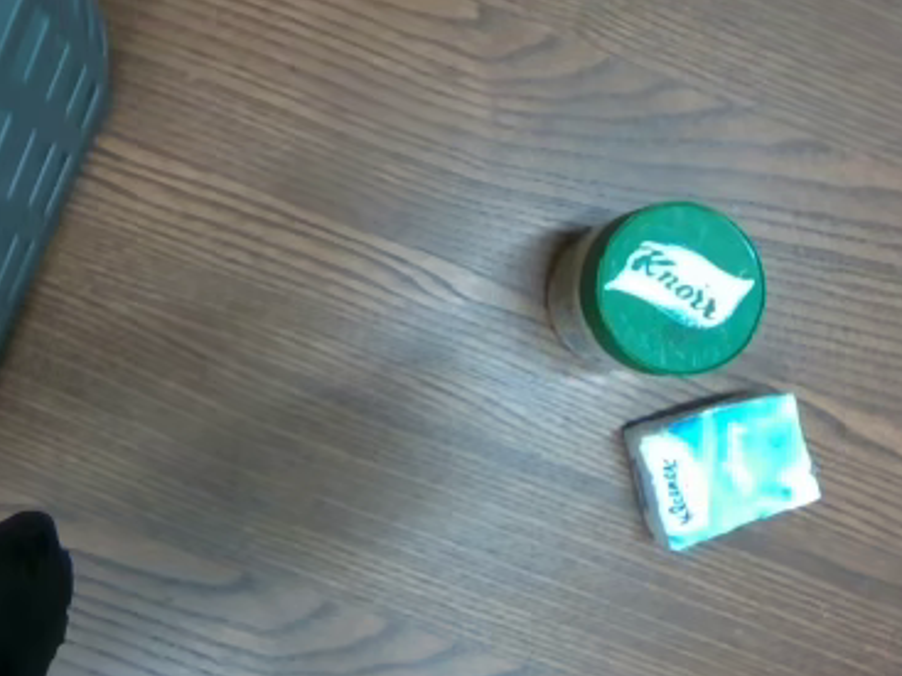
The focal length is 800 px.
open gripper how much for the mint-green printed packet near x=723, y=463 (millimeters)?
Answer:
53 millimeters
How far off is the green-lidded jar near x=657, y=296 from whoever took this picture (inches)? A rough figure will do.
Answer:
12 inches
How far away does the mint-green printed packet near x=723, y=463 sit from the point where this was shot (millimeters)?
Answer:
350 millimeters
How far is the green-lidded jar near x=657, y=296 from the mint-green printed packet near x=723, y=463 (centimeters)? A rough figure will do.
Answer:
10 centimeters
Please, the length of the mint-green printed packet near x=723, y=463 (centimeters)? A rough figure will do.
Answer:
8 centimeters
